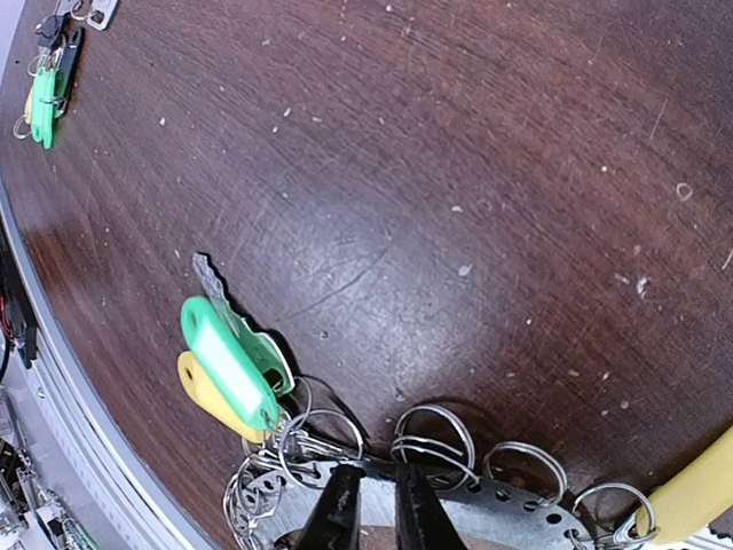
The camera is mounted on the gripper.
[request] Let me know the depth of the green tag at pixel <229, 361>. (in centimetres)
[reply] 10.8
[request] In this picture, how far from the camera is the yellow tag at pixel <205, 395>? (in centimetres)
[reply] 12.1
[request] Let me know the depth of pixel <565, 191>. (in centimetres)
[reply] 7.2
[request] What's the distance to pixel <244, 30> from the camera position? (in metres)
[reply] 0.098
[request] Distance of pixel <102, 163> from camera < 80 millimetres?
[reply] No
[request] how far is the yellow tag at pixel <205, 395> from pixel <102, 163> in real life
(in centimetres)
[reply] 11.3
